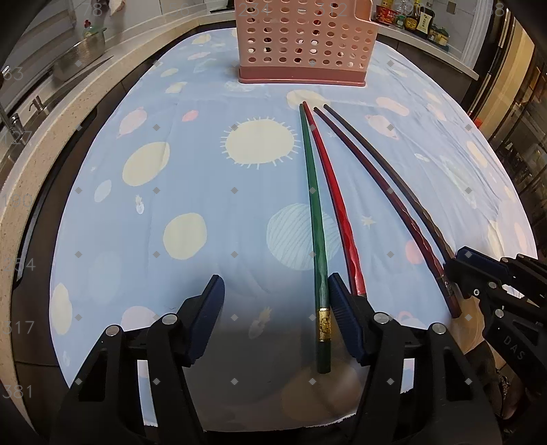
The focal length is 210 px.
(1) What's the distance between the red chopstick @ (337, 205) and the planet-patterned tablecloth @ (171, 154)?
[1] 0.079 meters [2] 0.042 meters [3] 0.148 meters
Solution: [3]
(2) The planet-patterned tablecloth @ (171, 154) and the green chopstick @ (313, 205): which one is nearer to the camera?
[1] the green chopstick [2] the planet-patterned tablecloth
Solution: [1]
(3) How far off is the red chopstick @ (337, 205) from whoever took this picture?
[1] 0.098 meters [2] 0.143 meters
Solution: [2]
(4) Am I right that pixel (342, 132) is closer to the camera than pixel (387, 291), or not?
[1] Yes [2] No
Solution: [2]
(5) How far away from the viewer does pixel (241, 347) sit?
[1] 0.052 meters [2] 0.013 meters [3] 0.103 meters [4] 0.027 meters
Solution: [3]
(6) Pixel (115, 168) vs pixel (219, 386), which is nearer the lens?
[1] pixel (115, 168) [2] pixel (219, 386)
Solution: [2]
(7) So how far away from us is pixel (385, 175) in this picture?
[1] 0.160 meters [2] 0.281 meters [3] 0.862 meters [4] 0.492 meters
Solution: [1]
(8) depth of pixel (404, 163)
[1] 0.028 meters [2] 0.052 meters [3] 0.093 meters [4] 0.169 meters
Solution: [4]
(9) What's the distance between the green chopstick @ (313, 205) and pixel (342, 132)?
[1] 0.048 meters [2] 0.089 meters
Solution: [2]
